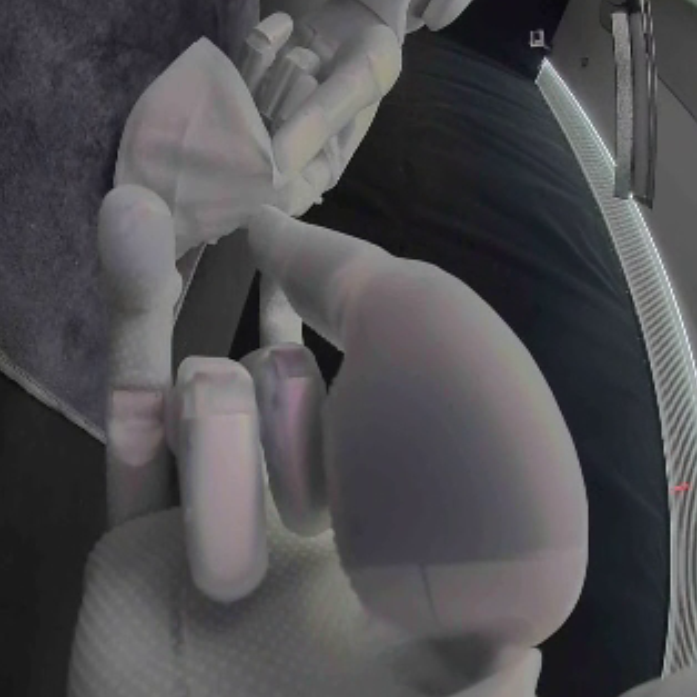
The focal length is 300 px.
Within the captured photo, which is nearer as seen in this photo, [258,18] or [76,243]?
[76,243]

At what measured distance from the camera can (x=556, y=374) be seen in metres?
0.977

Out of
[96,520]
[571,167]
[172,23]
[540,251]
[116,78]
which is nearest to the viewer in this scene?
[116,78]

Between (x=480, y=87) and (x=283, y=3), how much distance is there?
198.0 centimetres

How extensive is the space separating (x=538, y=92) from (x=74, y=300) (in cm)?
289.8

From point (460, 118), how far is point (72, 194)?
1804 mm

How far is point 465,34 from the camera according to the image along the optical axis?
5.728 feet

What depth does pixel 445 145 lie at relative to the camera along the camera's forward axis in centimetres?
129.3

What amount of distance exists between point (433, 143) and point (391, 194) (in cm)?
42.3

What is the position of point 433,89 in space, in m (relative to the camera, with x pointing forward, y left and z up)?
(1.484, -0.533, 1.230)

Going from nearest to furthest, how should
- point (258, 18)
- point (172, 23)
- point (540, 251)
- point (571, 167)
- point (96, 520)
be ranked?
point (172, 23)
point (96, 520)
point (258, 18)
point (540, 251)
point (571, 167)

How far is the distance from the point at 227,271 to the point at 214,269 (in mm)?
43

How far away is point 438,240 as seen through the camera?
1.083 m

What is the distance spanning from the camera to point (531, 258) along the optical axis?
113.5 centimetres

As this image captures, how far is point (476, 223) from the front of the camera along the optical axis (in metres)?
1.145

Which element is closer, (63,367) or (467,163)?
(63,367)

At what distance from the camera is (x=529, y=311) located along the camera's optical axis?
1044 millimetres

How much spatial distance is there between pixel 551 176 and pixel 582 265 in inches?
19.92

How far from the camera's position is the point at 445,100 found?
1455 millimetres

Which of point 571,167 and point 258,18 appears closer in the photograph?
point 258,18

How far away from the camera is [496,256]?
110.5 cm

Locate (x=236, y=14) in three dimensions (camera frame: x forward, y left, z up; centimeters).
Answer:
(17.9, 9.3, 23.0)

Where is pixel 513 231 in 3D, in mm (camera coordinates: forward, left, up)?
(1166, -735, 402)
